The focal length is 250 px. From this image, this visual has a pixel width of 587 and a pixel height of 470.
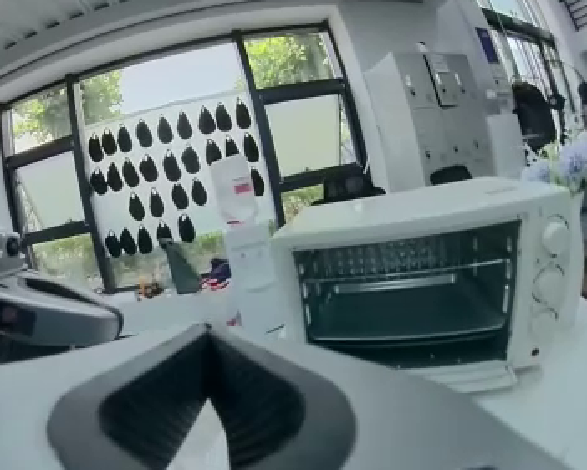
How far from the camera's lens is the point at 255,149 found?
2.178 meters

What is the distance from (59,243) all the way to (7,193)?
2.599ft

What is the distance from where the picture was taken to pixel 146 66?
1770 mm

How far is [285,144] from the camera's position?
7.546 ft

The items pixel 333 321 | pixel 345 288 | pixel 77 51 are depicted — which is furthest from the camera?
pixel 77 51

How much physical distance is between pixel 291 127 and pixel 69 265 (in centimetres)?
255.8

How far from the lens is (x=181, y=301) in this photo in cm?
183.7

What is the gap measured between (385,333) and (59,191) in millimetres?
2694

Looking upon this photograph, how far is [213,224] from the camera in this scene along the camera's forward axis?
219.5cm

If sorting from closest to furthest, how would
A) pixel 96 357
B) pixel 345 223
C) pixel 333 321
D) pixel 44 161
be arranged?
pixel 96 357 → pixel 345 223 → pixel 333 321 → pixel 44 161

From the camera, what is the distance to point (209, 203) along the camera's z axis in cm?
215.4

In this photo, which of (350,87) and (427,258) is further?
(350,87)

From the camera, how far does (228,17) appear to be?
1690 mm

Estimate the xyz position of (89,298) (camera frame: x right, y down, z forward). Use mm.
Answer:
(-142, 51, 142)

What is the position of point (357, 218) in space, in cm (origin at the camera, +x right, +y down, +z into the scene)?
(9.6, -2.4, 39.1)

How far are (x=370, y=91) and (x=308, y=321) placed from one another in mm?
2209

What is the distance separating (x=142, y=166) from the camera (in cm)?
191.2

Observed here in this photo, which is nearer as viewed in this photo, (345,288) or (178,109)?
(345,288)

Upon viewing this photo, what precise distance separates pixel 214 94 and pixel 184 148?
579mm

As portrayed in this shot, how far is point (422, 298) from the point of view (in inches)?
19.56

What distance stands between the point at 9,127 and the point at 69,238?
1409 mm

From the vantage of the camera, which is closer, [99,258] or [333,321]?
[333,321]

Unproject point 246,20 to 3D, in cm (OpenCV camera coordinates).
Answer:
(-30.2, -194.3, 182.6)
